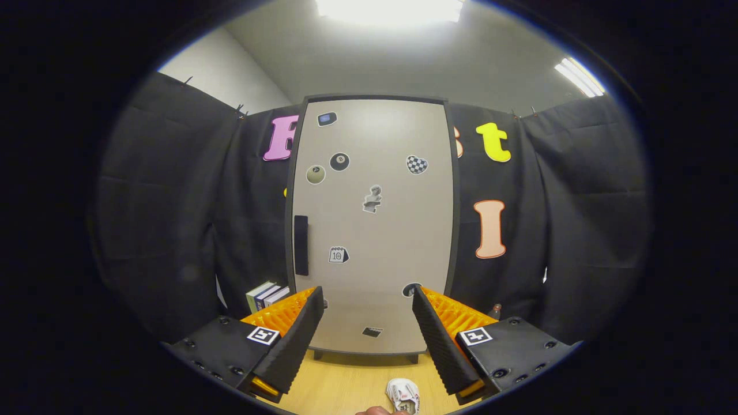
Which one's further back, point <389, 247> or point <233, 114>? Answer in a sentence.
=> Point <233, 114> is deeper.
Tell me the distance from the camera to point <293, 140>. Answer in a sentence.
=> The camera is 40.1 cm from point <293, 140>.
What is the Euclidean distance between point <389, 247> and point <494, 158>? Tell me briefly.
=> Just about 81.5 cm.
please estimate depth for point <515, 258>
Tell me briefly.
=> About 73.6 cm from the camera.
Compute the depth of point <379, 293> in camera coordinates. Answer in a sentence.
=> It's roughly 39.5 cm from the lens.
